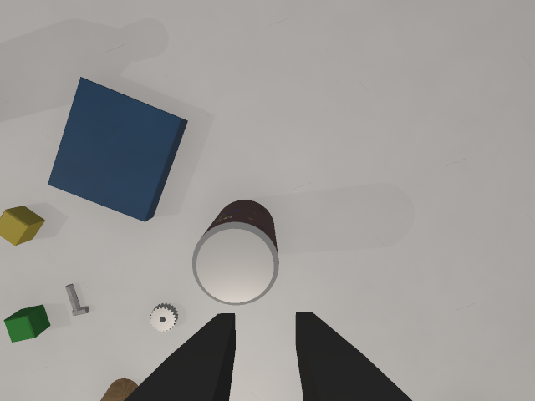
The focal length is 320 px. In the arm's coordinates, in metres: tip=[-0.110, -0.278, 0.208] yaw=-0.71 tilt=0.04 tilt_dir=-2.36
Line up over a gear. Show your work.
Gear: at (164, 317)
Where the gripper would land: (265, 247)
Gap right in the picture ≈ -0.116 m
Gap up in the picture ≈ -0.115 m
Picture right, in the arm's axes = (cos(yaw), sin(yaw)) = (cos(-0.71), sin(-0.71)) = (0.758, -0.652)
Picture up, in the arm's axes = (-sin(yaw), cos(yaw)) = (0.652, 0.758)
Move = gap right × picture right + gap up × picture up = -0.116 × (0.758, -0.652) + (-0.115) × (0.652, 0.758) = (-0.163, -0.012) m
New position = tip + move = (-0.110, -0.278) + (-0.163, -0.012) = (-0.273, -0.290) m
Distance to move = √((-0.163)² + (-0.012)²) = 0.163 m
Lined up before the move (within 0.02 m)? 0.163 ≥ 0.02, so no
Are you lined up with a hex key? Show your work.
Hex key: at (75, 302)
Where the gripper would land: (265, 247)
Gap right in the picture ≈ -0.217 m
Gap up in the picture ≈ -0.098 m
Picture right, in the arm's axes = (cos(yaw), sin(yaw)) = (cos(-0.71), sin(-0.71)) = (0.758, -0.652)
Picture up, in the arm's axes = (-sin(yaw), cos(yaw)) = (0.652, 0.758)
Move = gap right × picture right + gap up × picture up = -0.217 × (0.758, -0.652) + (-0.098) × (0.652, 0.758) = (-0.228, 0.067) m
New position = tip + move = (-0.110, -0.278) + (-0.228, 0.067) = (-0.338, -0.211) m
Distance to move = √((-0.228)² + 0.067²) = 0.238 m
Lined up (within 0.02 m)? 0.238 ≥ 0.02, so no
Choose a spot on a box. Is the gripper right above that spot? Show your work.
Box: at (116, 150)
Where the gripper would land: (265, 247)
Gap right in the picture ≈ -0.148 m
Gap up in the picture ≈ 0.071 m
Picture right, in the arm's axes = (cos(yaw), sin(yaw)) = (cos(-0.71), sin(-0.71)) = (0.758, -0.652)
Picture up, in the arm's axes = (-sin(yaw), cos(yaw)) = (0.652, 0.758)
Move = gap right × picture right + gap up × picture up = -0.148 × (0.758, -0.652) + 0.071 × (0.652, 0.758) = (-0.066, 0.150) m
New position = tip + move = (-0.110, -0.278) + (-0.066, 0.150) = (-0.176, -0.128) m
Distance to move = √((-0.066)² + 0.150²) = 0.164 m
Lined up (within 0.02 m)? 0.164 ≥ 0.02, so no
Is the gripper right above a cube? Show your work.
Cube: at (27, 323)
Where the gripper would land: (265, 247)
Gap right in the picture ≈ -0.259 m
Gap up in the picture ≈ -0.113 m
Picture right, in the arm's axes = (cos(yaw), sin(yaw)) = (cos(-0.71), sin(-0.71)) = (0.758, -0.652)
Picture up, in the arm's axes = (-sin(yaw), cos(yaw)) = (0.652, 0.758)
Move = gap right × picture right + gap up × picture up = -0.259 × (0.758, -0.652) + (-0.113) × (0.652, 0.758) = (-0.270, 0.083) m
New position = tip + move = (-0.110, -0.278) + (-0.270, 0.083) = (-0.380, -0.195) m
Distance to move = √((-0.270)² + 0.083²) = 0.282 m
Lined up (within 0.02 m)? 0.282 ≥ 0.02, so no
